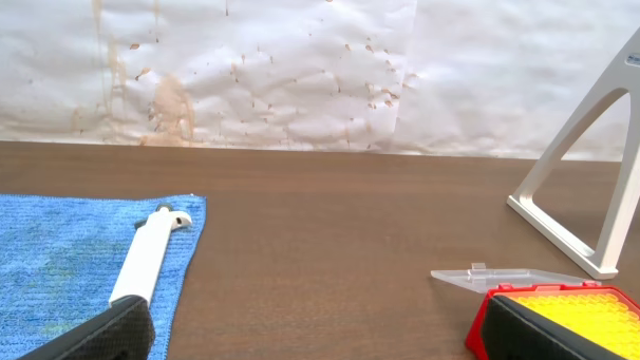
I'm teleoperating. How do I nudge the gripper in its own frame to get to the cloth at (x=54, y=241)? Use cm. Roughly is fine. left: 28 centimetres, then down: 13 centimetres, then forward: 20 centimetres
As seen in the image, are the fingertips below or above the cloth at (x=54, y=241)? below
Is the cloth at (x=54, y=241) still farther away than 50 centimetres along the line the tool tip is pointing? no
